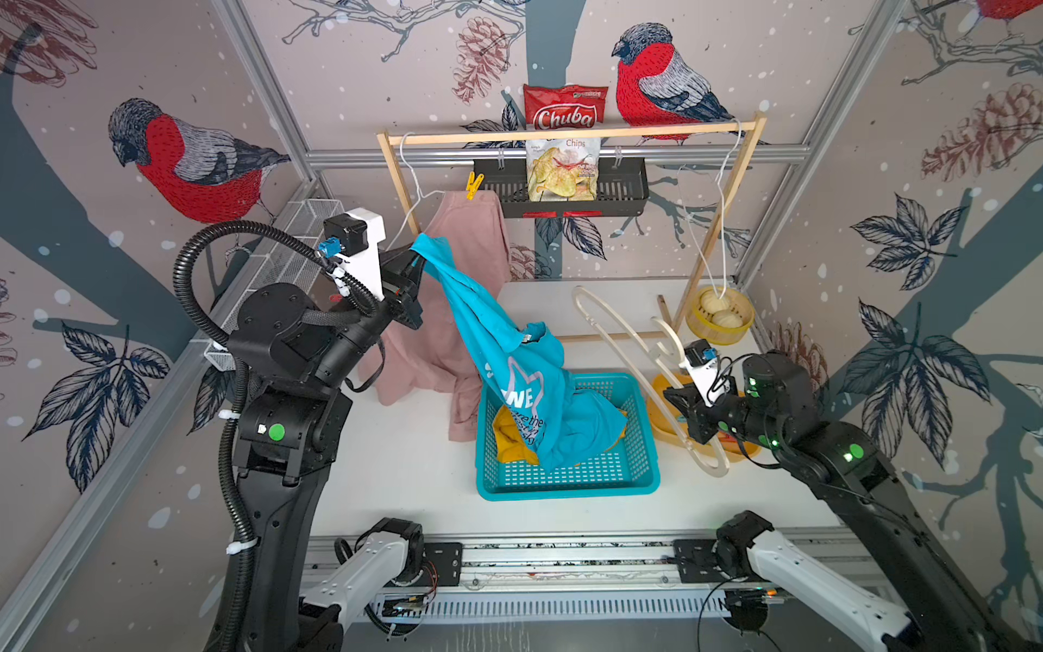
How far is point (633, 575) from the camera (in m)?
0.742
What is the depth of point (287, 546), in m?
0.420
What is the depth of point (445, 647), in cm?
67.4
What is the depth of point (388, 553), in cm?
59.7
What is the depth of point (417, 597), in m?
0.725
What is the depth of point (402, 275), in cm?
45.0
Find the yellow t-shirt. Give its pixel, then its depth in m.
(513, 446), 0.857 m
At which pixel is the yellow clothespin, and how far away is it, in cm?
(473, 183), 78.2 cm
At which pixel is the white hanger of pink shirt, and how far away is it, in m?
(402, 137), 0.610 m
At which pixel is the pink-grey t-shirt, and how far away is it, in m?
(440, 359), 0.911 m
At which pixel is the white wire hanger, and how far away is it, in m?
(682, 167), 1.021 m
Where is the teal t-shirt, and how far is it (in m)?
(528, 376), 0.698 m
